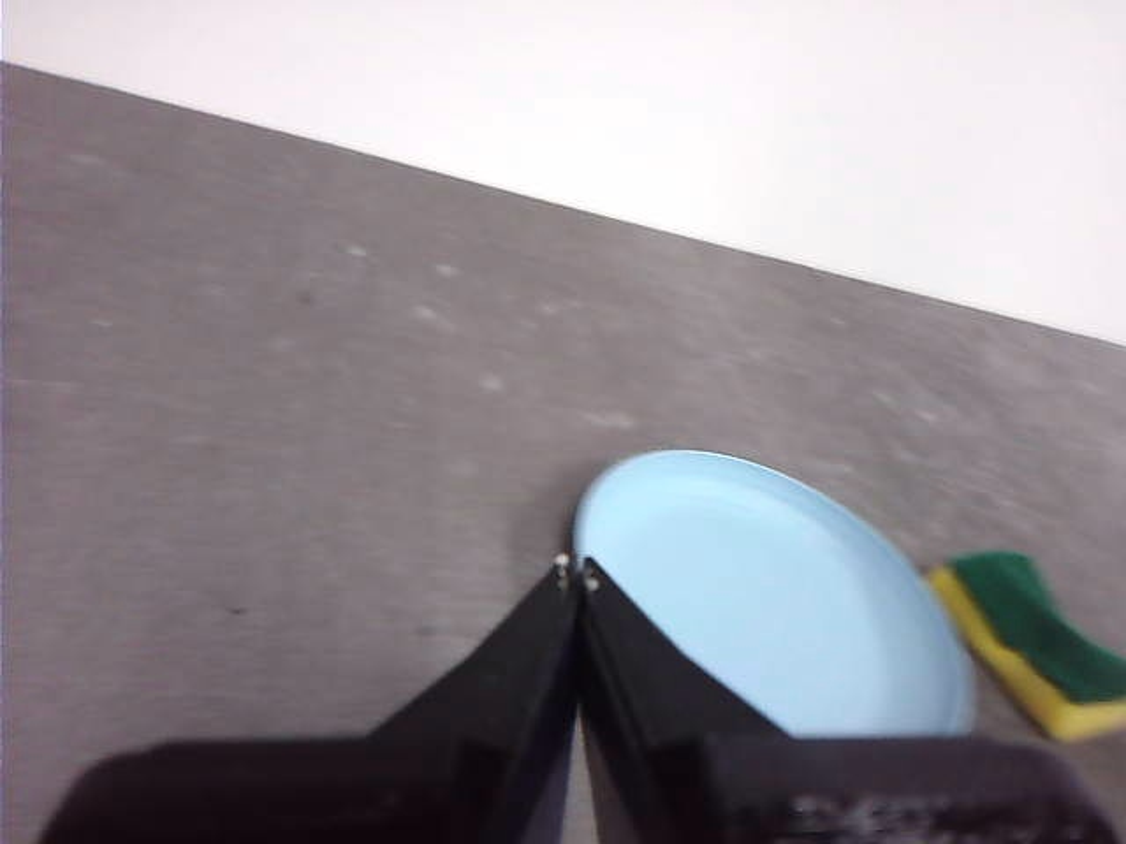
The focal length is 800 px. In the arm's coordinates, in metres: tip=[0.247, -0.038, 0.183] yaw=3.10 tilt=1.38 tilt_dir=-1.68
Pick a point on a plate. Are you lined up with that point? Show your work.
Plate: pixel (771, 605)
Spot straight below the gripper: below the picture
Gap right in the picture ≈ 0.157 m
Gap up in the picture ≈ 0.209 m
Picture right, in the arm's axes = (cos(yaw), sin(yaw)) = (cos(3.10), sin(3.10)) = (-0.999, 0.042)
Picture up, in the arm's axes = (-sin(yaw), cos(yaw)) = (-0.042, -0.999)
Move = gap right × picture right + gap up × picture up = 0.157 × (-0.999, 0.042) + 0.209 × (-0.042, -0.999) = (-0.166, -0.202) m
New position = tip + move = (0.247, -0.038) + (-0.166, -0.202) = (0.081, -0.240) m
Length of the move = √((-0.166)² + (-0.202)²) = 0.261 m
Lined up (within 0.02 m)? 0.261 ≥ 0.02, so no
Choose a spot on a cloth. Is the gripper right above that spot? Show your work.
Cloth: pixel (1037, 639)
Spot straight below the gripper: below the picture
Gap right in the picture ≈ 0.306 m
Gap up in the picture ≈ 0.214 m
Picture right, in the arm's axes = (cos(yaw), sin(yaw)) = (cos(3.10), sin(3.10)) = (-0.999, 0.042)
Picture up, in the arm's axes = (-sin(yaw), cos(yaw)) = (-0.042, -0.999)
Move = gap right × picture right + gap up × picture up = 0.306 × (-0.999, 0.042) + 0.214 × (-0.042, -0.999) = (-0.315, -0.201) m
New position = tip + move = (0.247, -0.038) + (-0.315, -0.201) = (-0.068, -0.239) m
Length of the move = √((-0.315)² + (-0.201)²) = 0.374 m
Lined up (within 0.02 m)? 0.374 ≥ 0.02, so no
